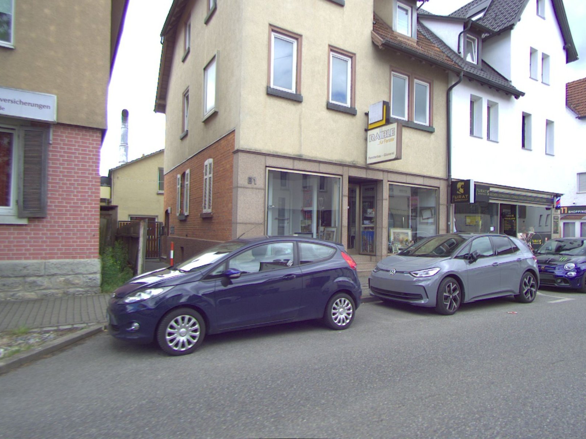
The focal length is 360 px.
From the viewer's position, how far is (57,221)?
7.32 meters

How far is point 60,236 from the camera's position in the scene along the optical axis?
24.1 ft

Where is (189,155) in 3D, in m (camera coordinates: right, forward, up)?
(-3.81, 13.36, 2.29)

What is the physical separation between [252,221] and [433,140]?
7734mm

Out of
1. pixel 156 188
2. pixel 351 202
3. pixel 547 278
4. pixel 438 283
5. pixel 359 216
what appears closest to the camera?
pixel 438 283

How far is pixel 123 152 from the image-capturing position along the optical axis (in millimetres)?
44874

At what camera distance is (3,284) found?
6.77 metres

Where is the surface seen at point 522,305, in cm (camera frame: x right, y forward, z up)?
(483, 758, -174)

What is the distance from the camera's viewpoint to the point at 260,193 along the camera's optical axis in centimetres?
957

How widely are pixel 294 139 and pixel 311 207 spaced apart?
7.12 ft

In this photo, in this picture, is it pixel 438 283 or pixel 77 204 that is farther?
pixel 77 204

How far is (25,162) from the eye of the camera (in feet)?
22.8

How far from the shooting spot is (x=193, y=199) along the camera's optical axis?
12.8 metres

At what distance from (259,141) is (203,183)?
10.4ft

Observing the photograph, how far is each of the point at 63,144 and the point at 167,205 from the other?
29.5 feet

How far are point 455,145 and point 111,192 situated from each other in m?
19.8

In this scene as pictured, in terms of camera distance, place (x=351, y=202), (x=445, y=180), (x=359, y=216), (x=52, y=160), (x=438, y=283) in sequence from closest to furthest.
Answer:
1. (x=438, y=283)
2. (x=52, y=160)
3. (x=359, y=216)
4. (x=445, y=180)
5. (x=351, y=202)

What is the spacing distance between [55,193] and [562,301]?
1115 cm

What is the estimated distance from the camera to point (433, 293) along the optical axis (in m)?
6.72

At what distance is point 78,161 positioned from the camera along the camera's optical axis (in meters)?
7.49

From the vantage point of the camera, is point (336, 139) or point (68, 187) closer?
point (68, 187)

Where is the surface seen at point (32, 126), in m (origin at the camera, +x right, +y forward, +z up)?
(-5.03, 6.97, 1.74)

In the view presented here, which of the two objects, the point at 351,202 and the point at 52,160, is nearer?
the point at 52,160
